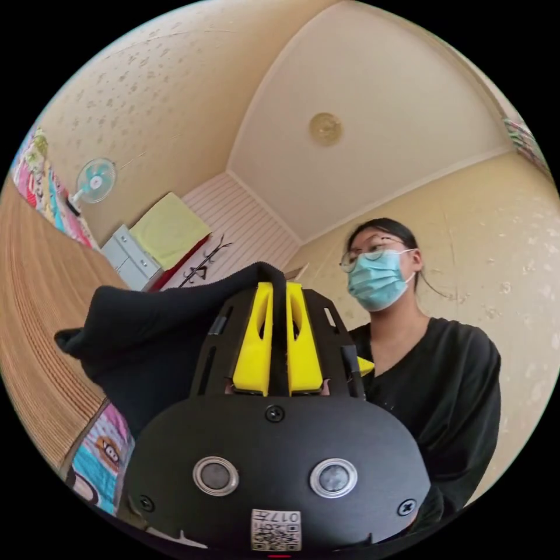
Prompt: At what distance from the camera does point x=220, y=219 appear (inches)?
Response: About 108.5 inches.

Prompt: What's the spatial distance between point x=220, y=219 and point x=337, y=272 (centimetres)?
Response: About 231.2 centimetres.

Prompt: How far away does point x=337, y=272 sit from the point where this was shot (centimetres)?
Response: About 161.9 centimetres.

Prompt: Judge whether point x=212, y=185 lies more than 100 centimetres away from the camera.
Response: Yes.

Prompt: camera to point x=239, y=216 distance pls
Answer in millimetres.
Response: About 2937 millimetres.

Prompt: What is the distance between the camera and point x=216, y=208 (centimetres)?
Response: About 273.5 centimetres.

